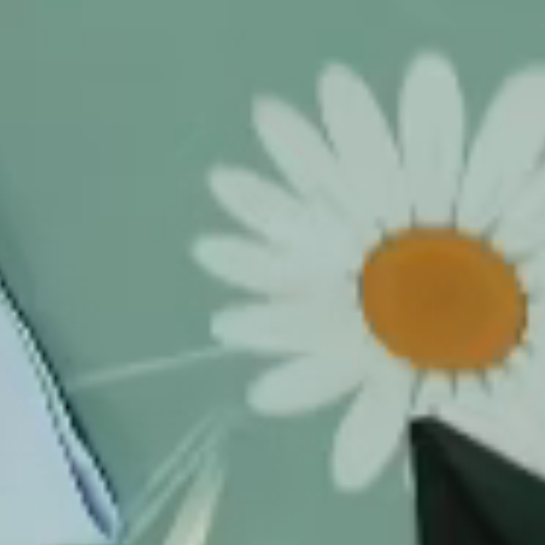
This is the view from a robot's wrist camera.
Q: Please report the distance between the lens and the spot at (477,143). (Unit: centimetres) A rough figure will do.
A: 29 centimetres
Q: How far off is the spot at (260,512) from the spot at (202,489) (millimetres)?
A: 17 millimetres
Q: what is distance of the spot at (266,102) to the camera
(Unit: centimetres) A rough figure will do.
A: 31 centimetres
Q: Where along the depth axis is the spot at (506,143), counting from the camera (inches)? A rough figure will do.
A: 11 inches
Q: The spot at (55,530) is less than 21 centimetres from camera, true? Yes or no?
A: no
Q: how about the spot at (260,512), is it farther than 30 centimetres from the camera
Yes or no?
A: yes
